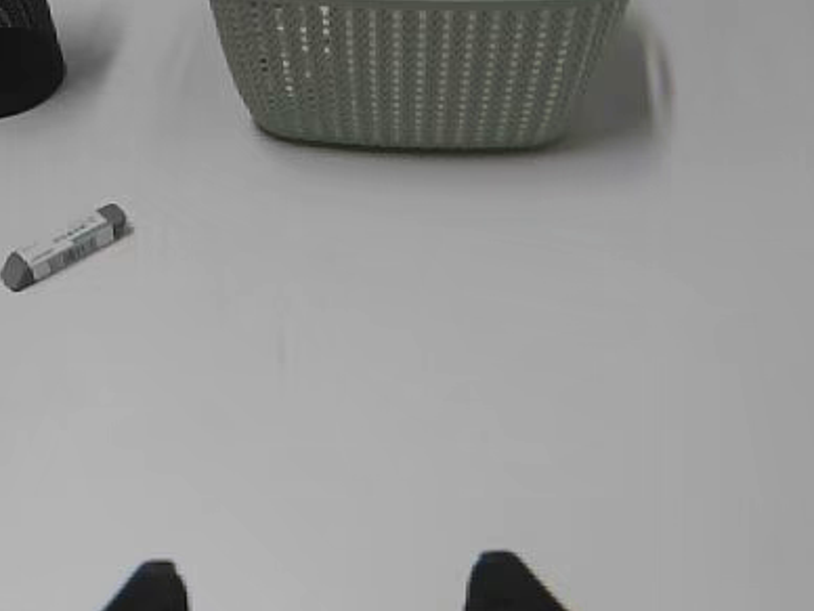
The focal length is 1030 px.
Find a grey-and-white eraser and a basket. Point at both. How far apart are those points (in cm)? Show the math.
Grey-and-white eraser: pixel (95, 232), depth ≈ 49.2 cm
Basket: pixel (351, 53), depth ≈ 49.3 cm
Offset across the image ≈ 14.9 cm
Depth offset = 49.3 − 49.2 = 0.1 cm
Distance = √(offset across the image² + depth offset²) = √(14.9² + 0.1²) = 14.9 cm
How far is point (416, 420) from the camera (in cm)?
42.4
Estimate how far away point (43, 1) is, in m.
0.56
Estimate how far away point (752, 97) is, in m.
0.56
